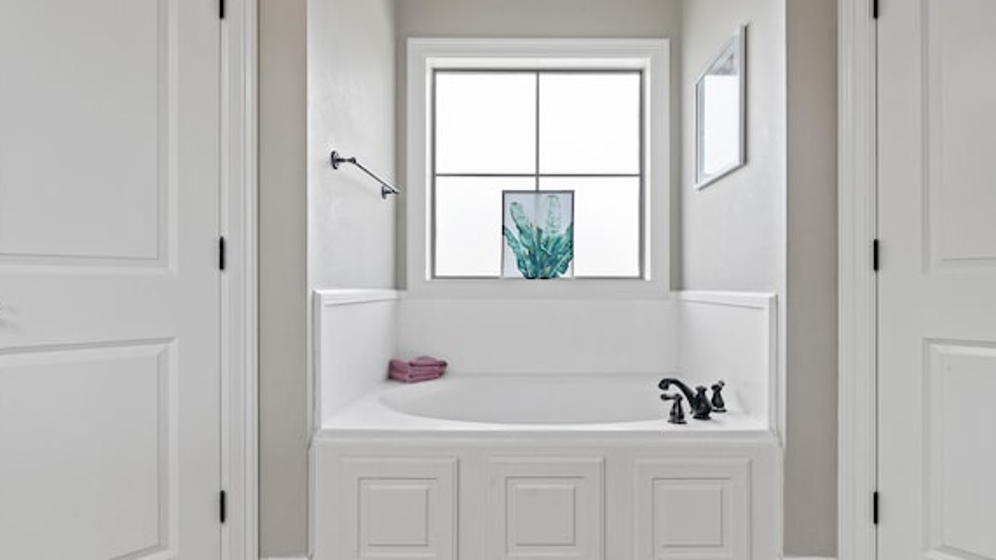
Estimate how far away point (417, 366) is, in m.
2.943
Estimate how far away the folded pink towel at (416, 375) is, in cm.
288.5
